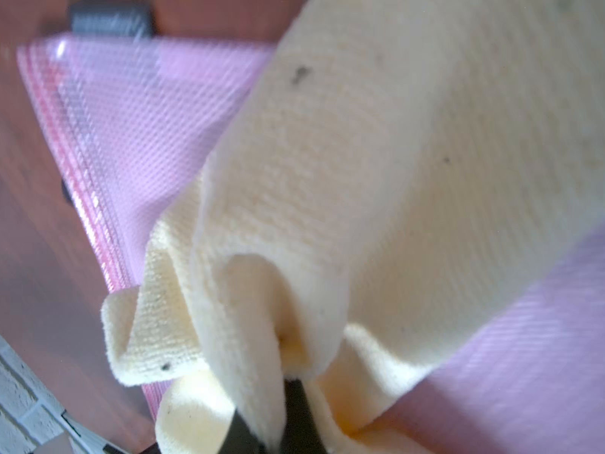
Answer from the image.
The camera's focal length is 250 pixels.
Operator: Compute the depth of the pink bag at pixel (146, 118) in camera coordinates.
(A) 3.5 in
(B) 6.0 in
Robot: A
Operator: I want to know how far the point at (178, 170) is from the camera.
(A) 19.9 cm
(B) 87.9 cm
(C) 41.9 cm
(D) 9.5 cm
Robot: D
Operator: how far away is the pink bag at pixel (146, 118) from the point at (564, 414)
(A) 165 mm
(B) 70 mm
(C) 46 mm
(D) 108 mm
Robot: A
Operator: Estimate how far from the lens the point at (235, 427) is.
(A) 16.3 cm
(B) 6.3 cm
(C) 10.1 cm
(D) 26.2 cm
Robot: B
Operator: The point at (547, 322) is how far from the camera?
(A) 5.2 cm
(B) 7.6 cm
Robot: B
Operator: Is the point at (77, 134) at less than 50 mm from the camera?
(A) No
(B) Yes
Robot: A
